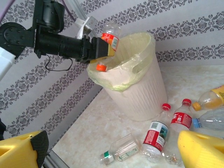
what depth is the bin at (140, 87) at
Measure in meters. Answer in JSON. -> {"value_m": 0.475}
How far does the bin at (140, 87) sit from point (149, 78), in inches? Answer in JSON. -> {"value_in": 1.8}
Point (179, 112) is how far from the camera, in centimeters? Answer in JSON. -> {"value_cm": 47.4}
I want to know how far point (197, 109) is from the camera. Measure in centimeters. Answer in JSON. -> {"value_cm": 48.9}
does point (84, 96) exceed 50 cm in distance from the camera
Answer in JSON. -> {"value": true}
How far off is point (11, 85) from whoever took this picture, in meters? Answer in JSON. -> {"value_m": 0.654}
